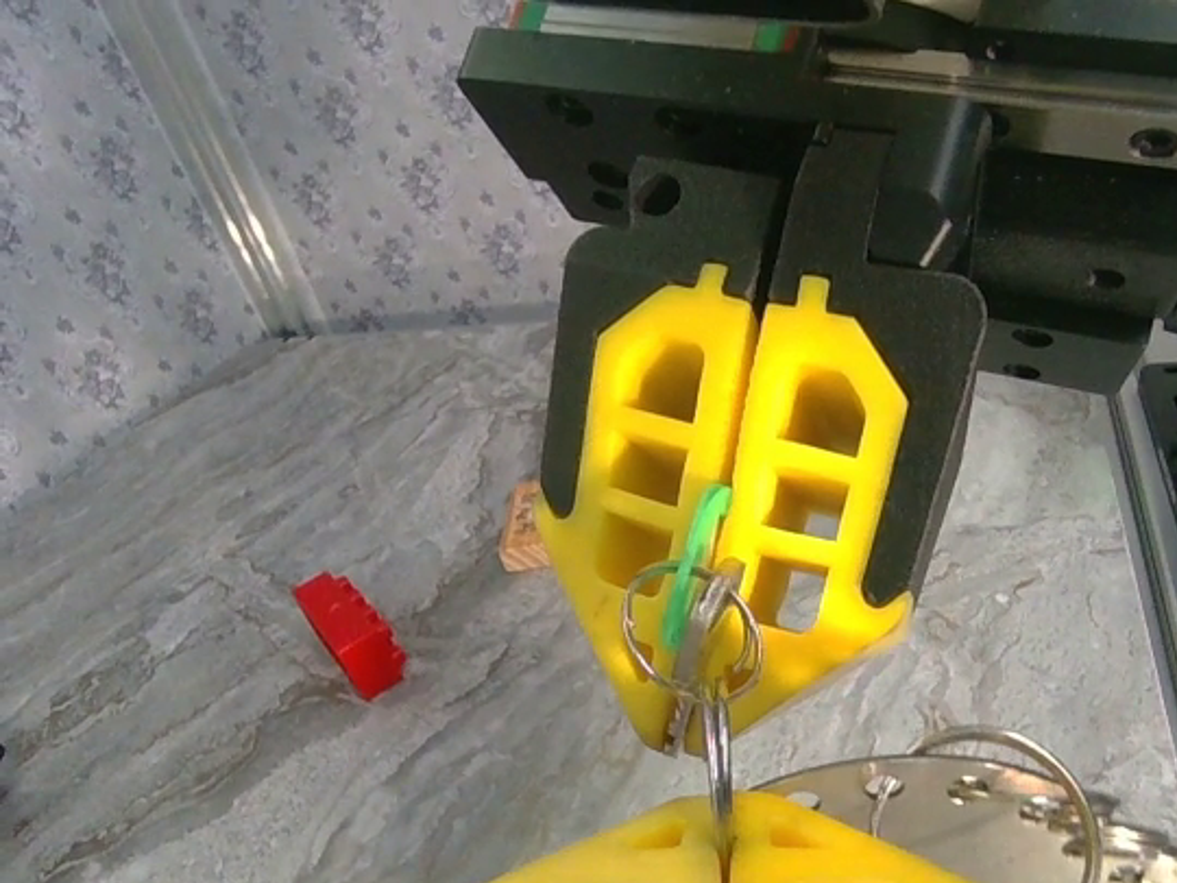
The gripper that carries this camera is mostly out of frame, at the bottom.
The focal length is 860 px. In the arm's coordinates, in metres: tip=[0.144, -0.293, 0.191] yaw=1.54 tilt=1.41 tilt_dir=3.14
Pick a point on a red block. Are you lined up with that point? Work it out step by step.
Red block: at (356, 633)
Going straight down, the gripper lands: below the picture
Offset right in the picture: about -0.184 m
Offset up in the picture: about 0.218 m
Picture right, in the arm's axes = (cos(yaw), sin(yaw)) = (cos(1.54), sin(1.54)) = (0.031, 1.000)
Picture up, in the arm's axes = (-sin(yaw), cos(yaw)) = (-1.000, 0.031)
Move = offset right * picture right + offset up * picture up = -0.184 * (0.031, 1.000) + 0.218 * (-1.000, 0.031) = (-0.224, -0.177) m
Goal = tip + move = (0.144, -0.293) + (-0.224, -0.177) = (-0.080, -0.470) m
Length of the move = sqrt((-0.224)^2 + (-0.177)^2) = 0.285 m
Lined up (within 0.02 m)? 0.285 >= 0.02, so no
